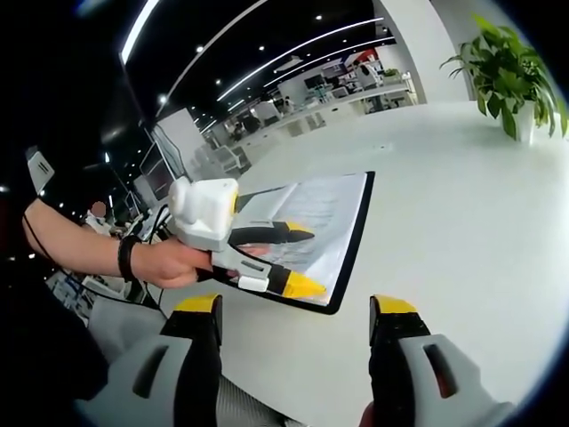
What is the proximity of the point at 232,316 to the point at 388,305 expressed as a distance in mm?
244

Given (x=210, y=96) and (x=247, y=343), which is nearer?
(x=247, y=343)

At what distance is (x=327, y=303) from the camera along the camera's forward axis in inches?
7.91

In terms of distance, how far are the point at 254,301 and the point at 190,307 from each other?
193 millimetres

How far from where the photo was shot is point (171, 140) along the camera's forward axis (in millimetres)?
3565

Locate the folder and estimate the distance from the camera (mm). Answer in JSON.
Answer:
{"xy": [355, 235], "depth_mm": 268}

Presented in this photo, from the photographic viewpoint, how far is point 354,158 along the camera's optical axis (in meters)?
0.488

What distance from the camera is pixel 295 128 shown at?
9.691 feet

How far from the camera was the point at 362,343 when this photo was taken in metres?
0.146

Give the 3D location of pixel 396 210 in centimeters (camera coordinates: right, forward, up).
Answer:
(16.6, 26.6, 1.1)

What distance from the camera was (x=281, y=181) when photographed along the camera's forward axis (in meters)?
0.595

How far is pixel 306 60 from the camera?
3956mm

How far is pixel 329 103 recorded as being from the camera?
2.420 m

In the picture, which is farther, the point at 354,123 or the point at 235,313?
the point at 354,123

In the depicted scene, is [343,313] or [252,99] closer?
[343,313]

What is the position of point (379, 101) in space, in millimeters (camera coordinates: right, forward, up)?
(1957, 3284, 2583)

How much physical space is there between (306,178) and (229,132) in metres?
4.792

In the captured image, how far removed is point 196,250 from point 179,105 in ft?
17.649
